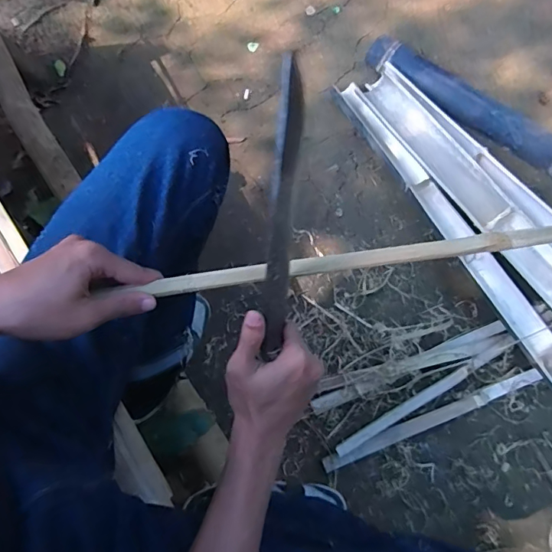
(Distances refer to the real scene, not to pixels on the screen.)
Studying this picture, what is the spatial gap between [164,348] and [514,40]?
1.31 meters

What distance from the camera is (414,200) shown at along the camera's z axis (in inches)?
45.19

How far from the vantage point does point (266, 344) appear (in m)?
0.40

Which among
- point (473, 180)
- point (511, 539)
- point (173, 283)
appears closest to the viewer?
point (173, 283)

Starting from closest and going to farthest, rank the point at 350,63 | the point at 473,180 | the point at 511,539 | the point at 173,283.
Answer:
1. the point at 173,283
2. the point at 511,539
3. the point at 473,180
4. the point at 350,63

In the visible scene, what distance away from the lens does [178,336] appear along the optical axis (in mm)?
714

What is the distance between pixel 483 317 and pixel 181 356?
699mm

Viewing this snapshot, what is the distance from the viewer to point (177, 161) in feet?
1.64

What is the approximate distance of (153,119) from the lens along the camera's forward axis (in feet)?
1.68

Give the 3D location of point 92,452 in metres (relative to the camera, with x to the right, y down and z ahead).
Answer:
(-0.179, 0.173, 0.457)

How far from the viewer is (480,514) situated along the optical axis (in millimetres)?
934

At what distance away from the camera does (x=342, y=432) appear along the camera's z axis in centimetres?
96.2

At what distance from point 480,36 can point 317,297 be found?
936 millimetres

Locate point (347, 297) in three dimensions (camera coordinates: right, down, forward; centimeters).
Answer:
(16.7, 5.0, 106.8)

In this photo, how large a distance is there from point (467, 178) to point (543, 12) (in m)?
0.67

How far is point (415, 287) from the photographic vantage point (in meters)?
1.07

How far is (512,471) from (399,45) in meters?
1.09

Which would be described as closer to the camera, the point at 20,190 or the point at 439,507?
the point at 439,507

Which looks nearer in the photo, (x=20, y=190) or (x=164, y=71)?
(x=20, y=190)

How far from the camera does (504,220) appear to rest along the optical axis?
1.05 m

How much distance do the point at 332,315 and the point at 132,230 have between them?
0.65 metres

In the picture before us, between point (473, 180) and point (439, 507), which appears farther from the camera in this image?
point (473, 180)

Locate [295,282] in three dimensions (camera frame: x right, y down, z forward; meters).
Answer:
(0.046, 0.015, 1.085)
